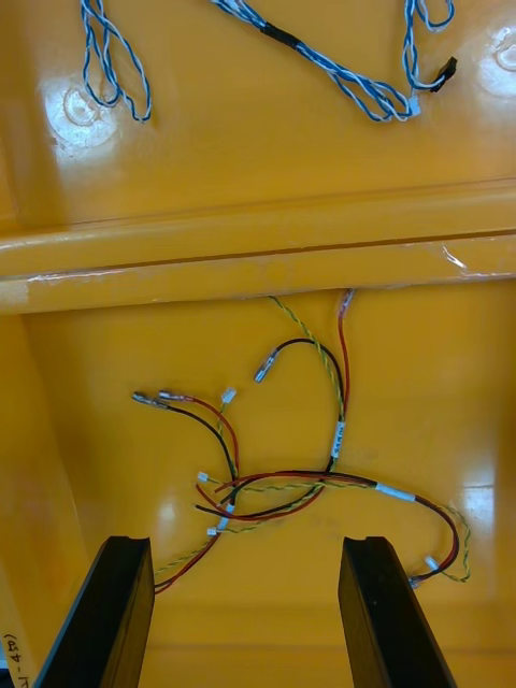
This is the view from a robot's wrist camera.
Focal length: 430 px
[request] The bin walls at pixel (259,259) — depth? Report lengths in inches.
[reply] 6.4 inches
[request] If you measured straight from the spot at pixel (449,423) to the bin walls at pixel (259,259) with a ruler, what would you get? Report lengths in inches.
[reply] 6.3 inches
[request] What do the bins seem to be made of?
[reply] Hard, glossy plastic.
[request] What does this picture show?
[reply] Two dark gripper fingers reach over yellow-orange bins holding cables, with red, black and yellow-green wires in the nearer one and blue and white twisted wires in the farther one.
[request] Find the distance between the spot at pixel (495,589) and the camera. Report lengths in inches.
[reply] 10.9 inches
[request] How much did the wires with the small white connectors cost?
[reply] The photo can't show what the wires cost.
